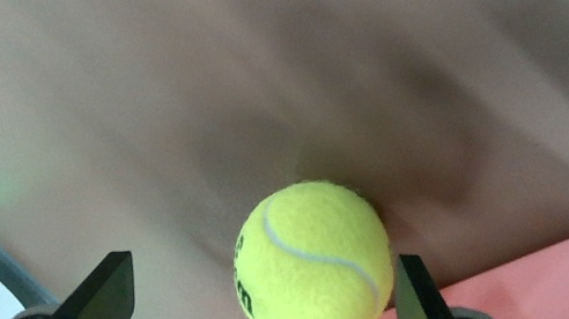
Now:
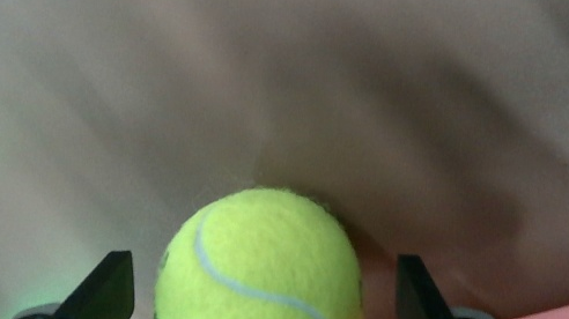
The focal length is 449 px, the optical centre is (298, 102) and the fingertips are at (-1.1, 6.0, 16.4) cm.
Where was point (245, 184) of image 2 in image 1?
[291, 178]
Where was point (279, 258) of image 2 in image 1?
[329, 232]
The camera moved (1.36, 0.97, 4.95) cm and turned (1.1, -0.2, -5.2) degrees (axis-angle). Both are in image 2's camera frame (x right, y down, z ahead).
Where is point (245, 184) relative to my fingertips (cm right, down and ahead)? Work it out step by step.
Match in image 1: (291, 178)
Lens distortion: small
With the camera's turn undone = (291, 178) rotated by (-1.1, 0.2, 5.2) degrees = (285, 186)
Parallax in x = 285 - 245 = 40 px
Pixels from centre = 285 - 298 = -13 px
Depth = (focal length · move right - pixels from centre · move ahead) / parallax = (449 · 1.36 - (-13) · 4.95) / 40 = (610.64 - (-64.35)) / 40 = 674.99 / 40 = 16.9 cm
Right of the camera = (x - centre x) · depth / focal length = (245 - 298) · 16.9 / 449 = -2.0 cm
Down from the camera = (y - centre y) · depth / focal length = (184 - 102) · 16.9 / 449 = 3.1 cm
From the fingertips = (right, down, depth) - fingertips = (-2.0, 3.1, 16.9) - (-1.1, 6.0, 16.4) = (-0.9, -2.9, 0.5) cm
Is that point where the fingertips would close? no
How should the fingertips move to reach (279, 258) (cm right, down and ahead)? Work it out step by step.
Match in image 1: (329, 232)
Lens distortion: small
With the camera's turn undone = (329, 232) rotated by (-1.1, 0.2, 5.2) degrees = (318, 244)
Parallax in x = 318 - 279 = 39 px
Pixels from centre = 318 - 298 = 20 px
Depth = (focal length · move right - pixels from centre · move ahead) / parallax = (449 · 1.36 - 20 · 4.95) / 39 = (610.64 - 99) / 39 = 511.64 / 39 = 13.1 cm
Right of the camera = (x - centre x) · depth / focal length = (279 - 298) · 13.1 / 449 = -0.6 cm
Down from the camera = (y - centre y) · depth / focal length = (258 - 102) · 13.1 / 449 = 4.6 cm
From the fingertips = (right, down, depth) - fingertips = (-0.6, 4.6, 13.1) - (-1.1, 6.0, 16.4) = (0.5, -1.4, -3.3) cm
Is that point where the fingertips would close? maybe
